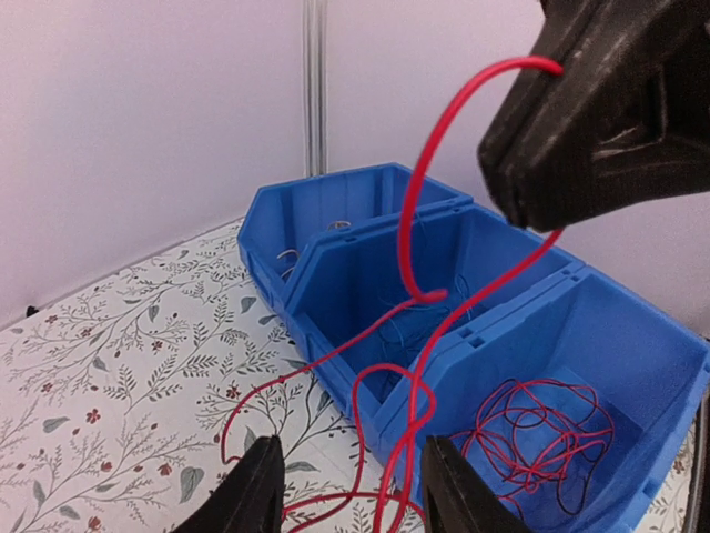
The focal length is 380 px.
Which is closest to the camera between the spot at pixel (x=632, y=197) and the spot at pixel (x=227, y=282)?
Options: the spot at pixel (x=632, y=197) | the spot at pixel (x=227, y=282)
the spot at pixel (x=632, y=197)
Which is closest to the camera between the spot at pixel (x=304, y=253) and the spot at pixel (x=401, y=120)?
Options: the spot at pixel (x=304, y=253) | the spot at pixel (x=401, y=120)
the spot at pixel (x=304, y=253)
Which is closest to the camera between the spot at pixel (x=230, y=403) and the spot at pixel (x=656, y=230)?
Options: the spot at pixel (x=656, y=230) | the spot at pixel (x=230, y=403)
the spot at pixel (x=230, y=403)
